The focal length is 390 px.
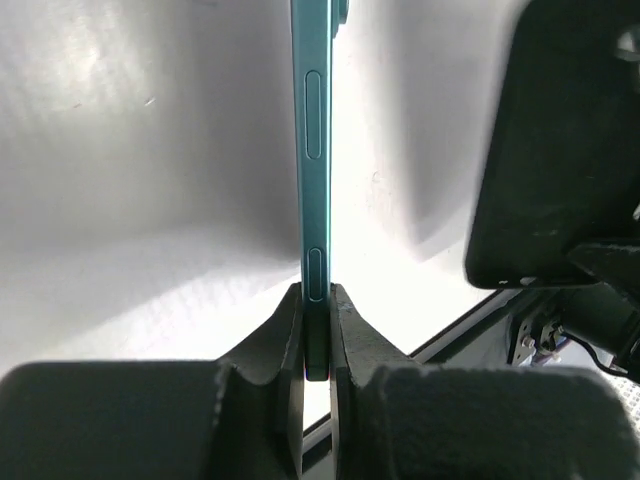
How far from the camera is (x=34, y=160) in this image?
0.110 m

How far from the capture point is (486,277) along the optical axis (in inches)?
8.40

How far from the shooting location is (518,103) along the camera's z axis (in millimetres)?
155

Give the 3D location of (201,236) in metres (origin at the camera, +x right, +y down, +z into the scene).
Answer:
(-0.044, -0.007, 0.151)

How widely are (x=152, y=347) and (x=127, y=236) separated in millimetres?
50

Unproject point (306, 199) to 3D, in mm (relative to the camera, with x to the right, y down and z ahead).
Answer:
(-2, -14, 100)

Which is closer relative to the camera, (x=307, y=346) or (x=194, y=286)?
(x=307, y=346)

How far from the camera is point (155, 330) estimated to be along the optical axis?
0.156 meters

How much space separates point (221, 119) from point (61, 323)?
8.9 cm

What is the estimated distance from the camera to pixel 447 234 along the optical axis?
26.1 cm

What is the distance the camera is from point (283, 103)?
14.8 centimetres

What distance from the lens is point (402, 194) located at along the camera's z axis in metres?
0.216

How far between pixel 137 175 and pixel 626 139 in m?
0.192

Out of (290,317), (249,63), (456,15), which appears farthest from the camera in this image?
(456,15)

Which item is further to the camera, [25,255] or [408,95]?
[408,95]

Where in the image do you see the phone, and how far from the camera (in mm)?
[313,150], 94 mm

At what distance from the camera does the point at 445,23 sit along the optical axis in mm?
186
